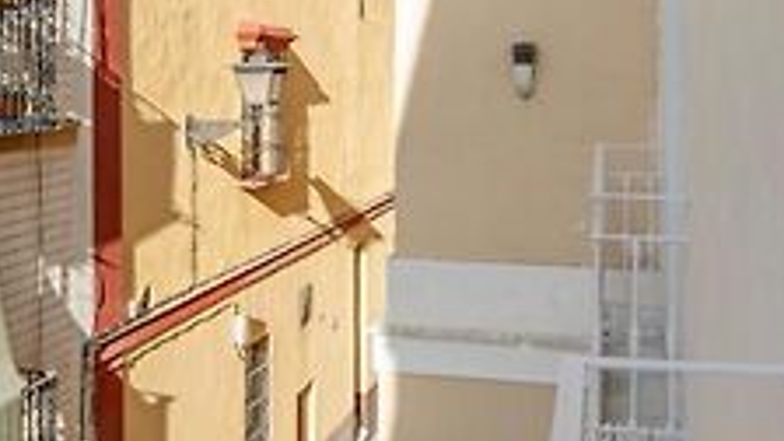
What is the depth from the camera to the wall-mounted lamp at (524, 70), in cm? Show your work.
Opposite edges: (524, 40), (524, 100)
True span parallel to the image plane ≈ 32.7 cm
Span in the image = 100 - 40 = 60 px
Focal length ≈ 1020 px
Distance = focal length · true span / span in the image = 1020 · 32.7 / 60 = 555.9 cm
